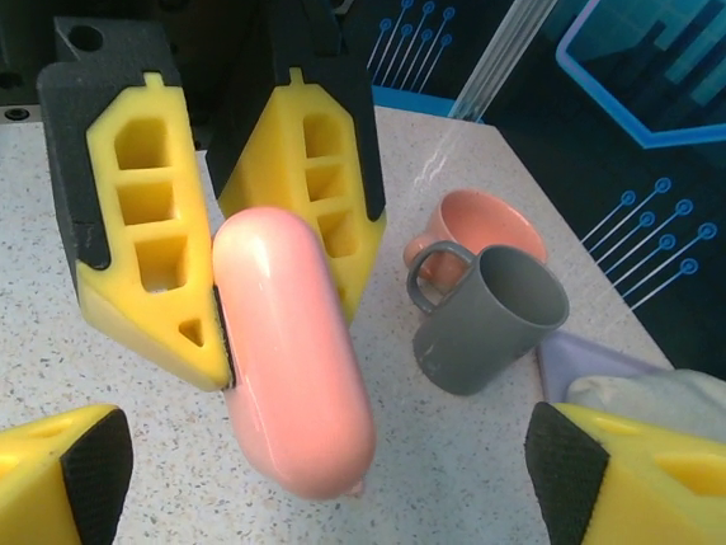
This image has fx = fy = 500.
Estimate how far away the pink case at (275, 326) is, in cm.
9.4
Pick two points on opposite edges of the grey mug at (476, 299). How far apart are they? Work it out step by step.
True size ~ 12.8 cm
Edge pixels: (414, 349), (531, 256)
Apparent size = sqrt((531 - 414)**2 + (349 - 256)**2) = 149 px
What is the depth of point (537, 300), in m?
0.401
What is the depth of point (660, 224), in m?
0.586
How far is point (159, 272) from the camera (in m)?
0.103
